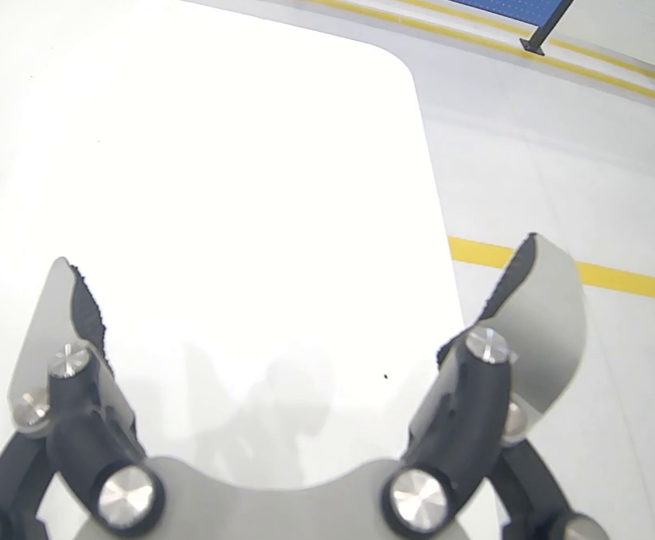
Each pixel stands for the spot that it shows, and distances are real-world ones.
Q1. How far do you reckon the spot at pixel <235, 292> is from the spot at pixel <282, 404>? Tell me briefly.
A1. Straight line: 2.8 inches.

Q2. How far from the spot at pixel <228, 337> is the spot at pixel <486, 179>? Tell me briefly.
A2. Straight line: 61.9 inches.

Q3. How long would a straight line from the spot at pixel <649, 42> to the spot at pixel <266, 135> be? Tell me briefly.
A3. My estimate is 119.0 inches.

Q4. Verify: the spot at pixel <96, 114> has smaller depth from the camera than the spot at pixel <486, 179>.
A4. yes

Q5. What depth would a depth sensor at the camera report for the spot at pixel <228, 337>? Tell me briefly.
A5. Looks like 8.6 inches.

Q6. Work out how far the spot at pixel <235, 292> is from the camera's viewpoint. Tell me briefly.
A6. That's 9.2 inches.

